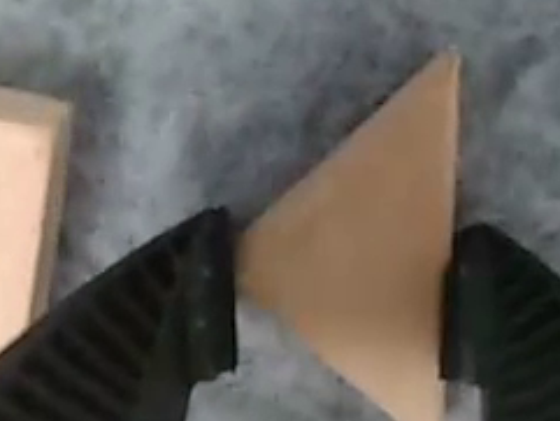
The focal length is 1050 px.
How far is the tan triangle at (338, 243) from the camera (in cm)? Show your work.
True span: about 2.3 cm
Opposite edges: (243, 238), (450, 250)
Span in the image = sqrt((450 - 243)^2 + (250 - 238)^2) = 207 px
Depth = focal length * true span / span in the image = 1050 * 2.3 / 207 = 11.7 cm
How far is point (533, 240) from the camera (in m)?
0.121
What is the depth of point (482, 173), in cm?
11.8
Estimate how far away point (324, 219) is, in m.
0.112
